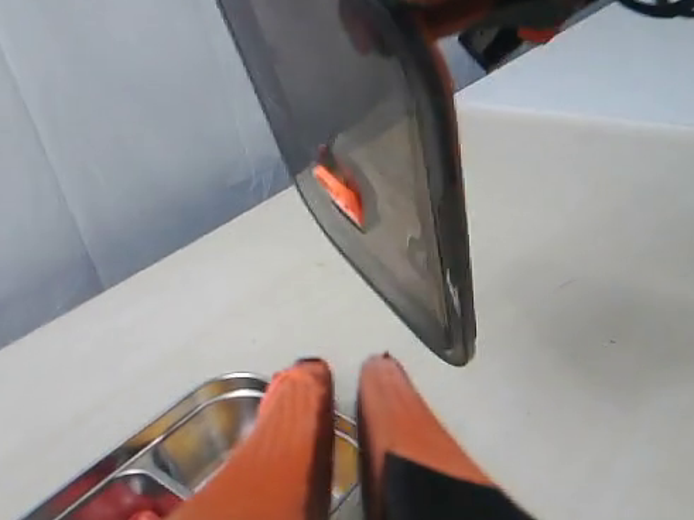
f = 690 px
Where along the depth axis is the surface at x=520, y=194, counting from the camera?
73.1 centimetres or so.

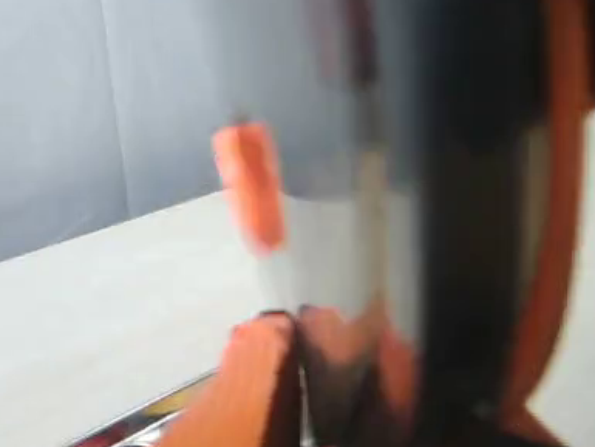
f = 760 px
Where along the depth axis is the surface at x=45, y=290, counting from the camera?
61.0 centimetres or so.

